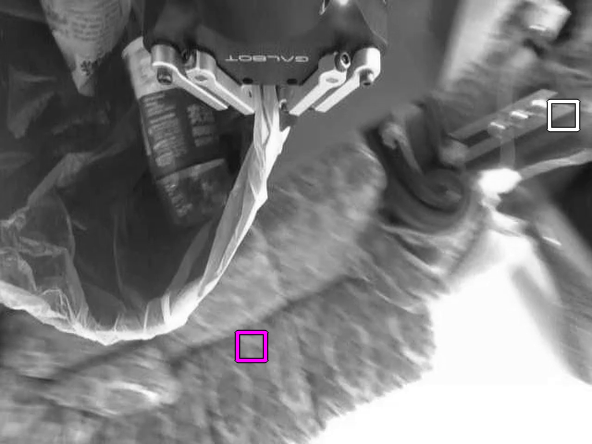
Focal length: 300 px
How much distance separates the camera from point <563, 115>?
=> 1.3 m.
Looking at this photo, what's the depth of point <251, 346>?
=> 1.6 m.
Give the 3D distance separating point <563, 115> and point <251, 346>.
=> 1.7 m.
